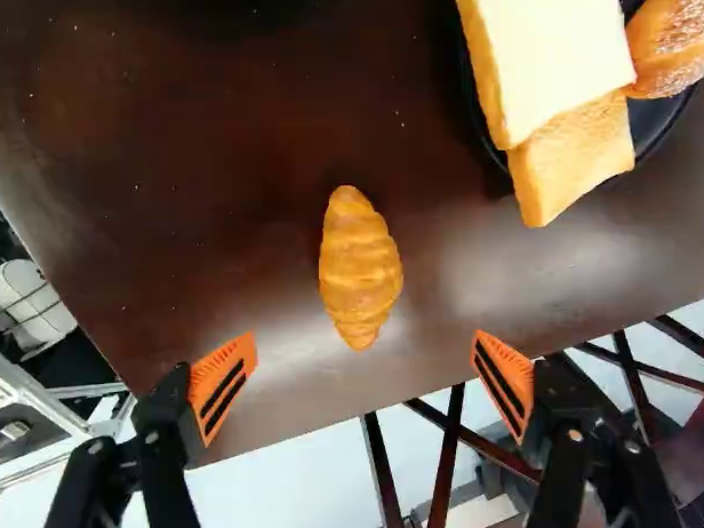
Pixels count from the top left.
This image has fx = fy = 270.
quick q: the point at (565, 232) under 0.4 m from the cam? True or false?
true

Do you have the croissant in sight? True or false?
true

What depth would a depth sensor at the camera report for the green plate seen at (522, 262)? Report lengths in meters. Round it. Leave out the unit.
no green plate visible

Which is at a greater distance from the camera, the point at (302, 128) or the point at (176, 378)?
point at (302, 128)

Compute the norm of the vector from the point at (561, 230) to the black plate seen at (666, 114). Report lengths in meters. Round it. Leave out the unit.
0.13

What is the Euclidean distance between the point at (575, 24) and the dark table seen at (157, 208)? Report lengths in meters. Round it. Leave out the unit.
0.29

